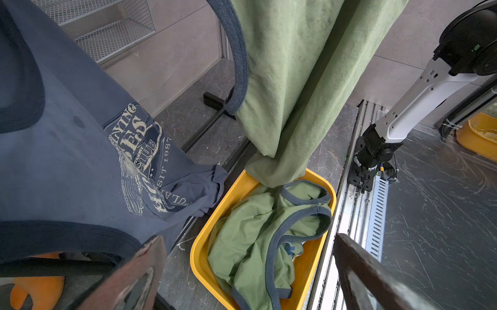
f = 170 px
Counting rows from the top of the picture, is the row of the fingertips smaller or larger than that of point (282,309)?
smaller
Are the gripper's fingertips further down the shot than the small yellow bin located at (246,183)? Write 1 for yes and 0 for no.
1
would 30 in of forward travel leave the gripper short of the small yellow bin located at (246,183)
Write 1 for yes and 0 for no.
0
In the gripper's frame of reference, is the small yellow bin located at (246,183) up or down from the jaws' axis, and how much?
9.2 in down
